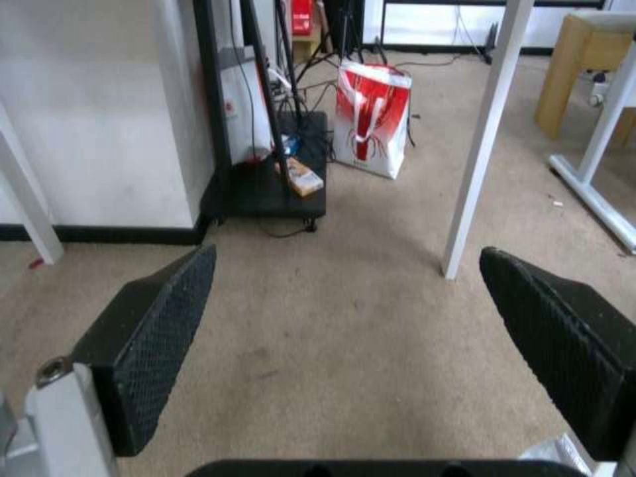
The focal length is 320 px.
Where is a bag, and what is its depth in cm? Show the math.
Location: (371, 101)
Endpoints: (335, 116), (406, 123)
Apparent size = √((406 - 335)² + (123 - 116)²) = 71 px
True size ≈ 27.7 cm
Depth = focal length × true size / apparent size = 320 × 27.7 / 71 = 124.8 cm
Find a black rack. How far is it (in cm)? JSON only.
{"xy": [248, 189], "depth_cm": 109.2}
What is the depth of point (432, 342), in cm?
79.3
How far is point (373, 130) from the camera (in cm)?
122.5
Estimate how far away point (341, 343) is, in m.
0.795
